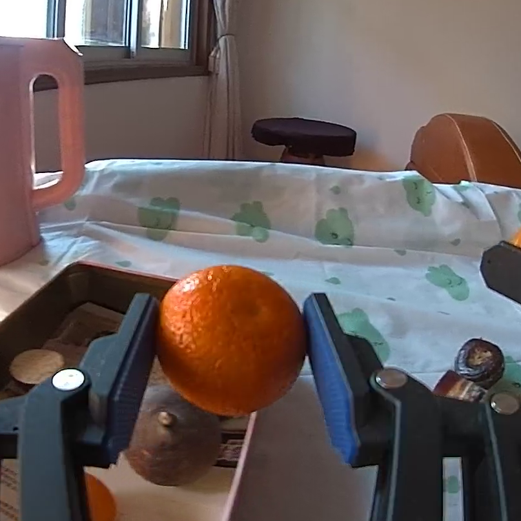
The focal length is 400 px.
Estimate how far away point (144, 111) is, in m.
1.84
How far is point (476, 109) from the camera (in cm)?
211.9
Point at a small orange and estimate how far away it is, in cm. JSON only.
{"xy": [232, 332], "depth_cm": 10.0}
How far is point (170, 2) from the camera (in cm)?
199.8
